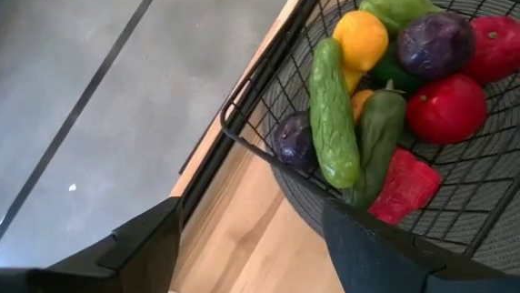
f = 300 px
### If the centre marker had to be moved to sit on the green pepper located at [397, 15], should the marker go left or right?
Right.

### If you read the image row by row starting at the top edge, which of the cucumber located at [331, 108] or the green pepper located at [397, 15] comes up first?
The green pepper.

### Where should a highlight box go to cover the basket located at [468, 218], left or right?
Right.

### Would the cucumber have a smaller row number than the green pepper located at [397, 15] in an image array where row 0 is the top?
No.

